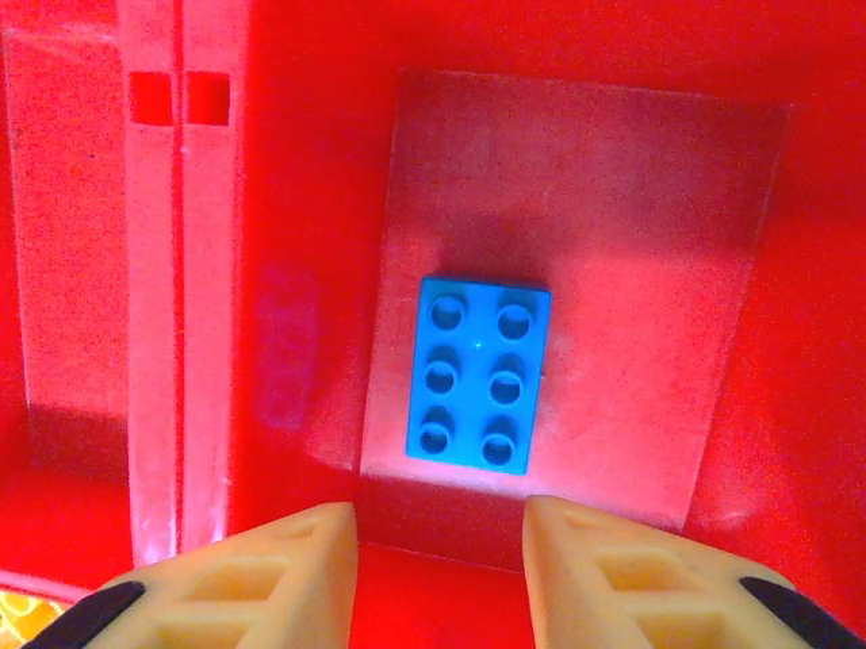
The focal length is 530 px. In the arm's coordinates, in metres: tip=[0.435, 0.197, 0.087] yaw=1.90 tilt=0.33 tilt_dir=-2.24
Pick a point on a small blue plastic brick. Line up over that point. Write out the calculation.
Small blue plastic brick: at (482, 331)
Going straight down, the gripper lands at: (469, 437)
Offset right in the picture ≈ 0.003 m
Offset up in the picture ≈ 0.027 m
Picture right, in the arm's axes = (cos(yaw), sin(yaw)) = (cos(1.90), sin(1.90)) = (-0.323, 0.946)
Picture up, in the arm's axes = (-sin(yaw), cos(yaw)) = (-0.946, -0.323)
Move = offset right · picture right + offset up · picture up = 0.003 · (-0.323, 0.946) + 0.027 · (-0.946, -0.323) = (-0.027, -0.006) m
New position = tip + move = (0.435, 0.197) + (-0.027, -0.006) = (0.408, 0.191) m
Length of the move = √((-0.027)² + (-0.006)²) = 0.028 m
Lined up to begin with (within 0.02 m)? 0.028 ≥ 0.02, so no
